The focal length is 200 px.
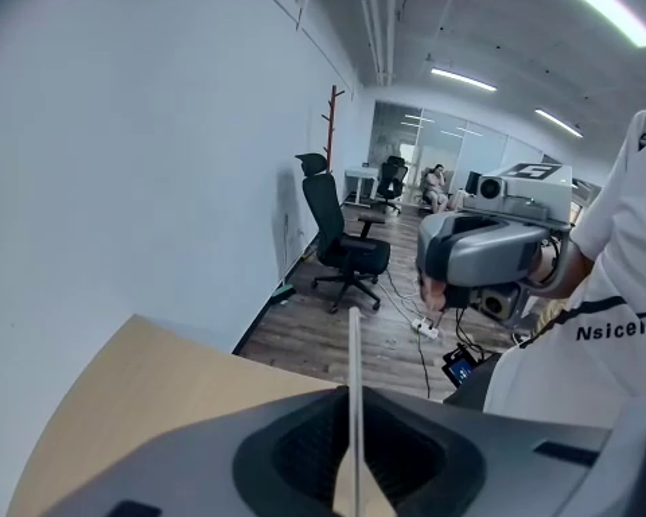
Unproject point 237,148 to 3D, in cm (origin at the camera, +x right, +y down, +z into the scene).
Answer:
(-44.1, -56.6, 97.3)

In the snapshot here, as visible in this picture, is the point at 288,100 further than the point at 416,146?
No

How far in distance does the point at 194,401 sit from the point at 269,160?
132.0 centimetres

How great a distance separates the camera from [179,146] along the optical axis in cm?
65.6

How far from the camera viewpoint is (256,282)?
4.499ft

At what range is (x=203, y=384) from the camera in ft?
1.31

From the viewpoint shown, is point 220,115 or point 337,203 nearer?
point 220,115

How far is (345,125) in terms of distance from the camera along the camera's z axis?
2.84 m

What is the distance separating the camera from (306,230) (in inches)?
82.98

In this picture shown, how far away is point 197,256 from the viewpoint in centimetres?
85.7

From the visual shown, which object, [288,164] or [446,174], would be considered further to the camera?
[446,174]

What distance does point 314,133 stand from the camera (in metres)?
1.83

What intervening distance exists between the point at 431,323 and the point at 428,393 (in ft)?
1.92

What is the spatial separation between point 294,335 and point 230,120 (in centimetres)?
133.7

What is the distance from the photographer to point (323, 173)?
155.1cm

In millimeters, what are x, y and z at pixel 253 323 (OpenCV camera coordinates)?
(-506, 458, 1384)

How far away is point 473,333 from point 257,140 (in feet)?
6.96
